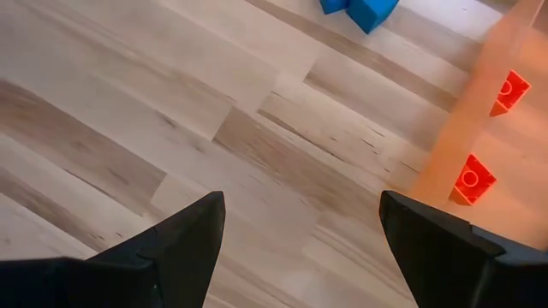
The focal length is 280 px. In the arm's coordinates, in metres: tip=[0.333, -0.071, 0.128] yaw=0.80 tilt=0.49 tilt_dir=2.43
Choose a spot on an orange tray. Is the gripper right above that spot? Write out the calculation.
Orange tray: at (479, 128)
Going straight down, the gripper lands at: (296, 196)
Offset right in the image ≈ 0.125 m
Offset up in the image ≈ 0.048 m
Image right, in the arm's axes = (cos(yaw), sin(yaw)) = (cos(0.80), sin(0.80)) = (0.697, 0.717)
Image up, in the arm's axes = (-sin(yaw), cos(yaw)) = (-0.717, 0.697)
Move = offset right × image right + offset up × image up = 0.125 × (0.697, 0.717) + 0.048 × (-0.717, 0.697) = (0.053, 0.123) m
Target = tip + move = (0.333, -0.071) + (0.053, 0.123) = (0.386, 0.052) m
Length of the move = √(0.053² + 0.123²) = 0.134 m
Lined up (within 0.02 m)? 0.134 ≥ 0.02, so no
